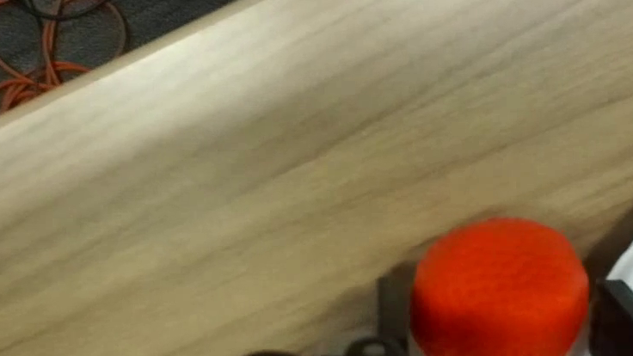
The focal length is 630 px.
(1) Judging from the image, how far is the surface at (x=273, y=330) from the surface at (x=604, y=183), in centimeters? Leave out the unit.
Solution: 10.4
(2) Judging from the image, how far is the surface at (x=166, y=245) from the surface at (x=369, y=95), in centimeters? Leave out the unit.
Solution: 6.9
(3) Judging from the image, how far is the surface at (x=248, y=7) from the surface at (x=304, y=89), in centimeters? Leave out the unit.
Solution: 2.5
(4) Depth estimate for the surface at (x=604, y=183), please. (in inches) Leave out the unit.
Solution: 6.8
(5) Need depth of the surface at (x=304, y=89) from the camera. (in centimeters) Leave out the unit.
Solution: 17.0
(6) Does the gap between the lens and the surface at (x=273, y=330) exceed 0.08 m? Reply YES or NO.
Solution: YES
